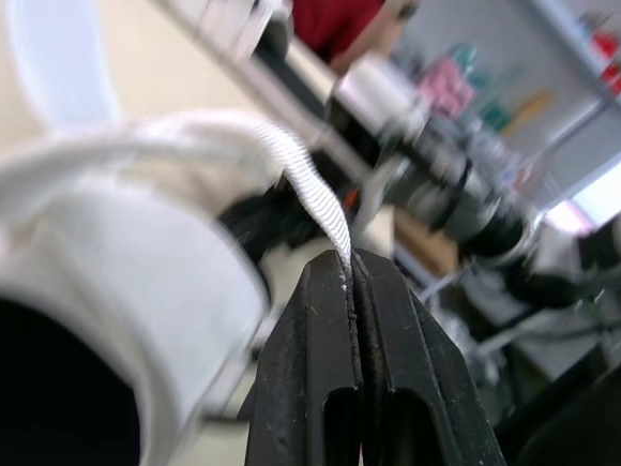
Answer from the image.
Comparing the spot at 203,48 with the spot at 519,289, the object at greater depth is the spot at 203,48.
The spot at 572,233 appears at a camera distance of 34.7cm.
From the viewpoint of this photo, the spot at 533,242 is 34.0cm away.
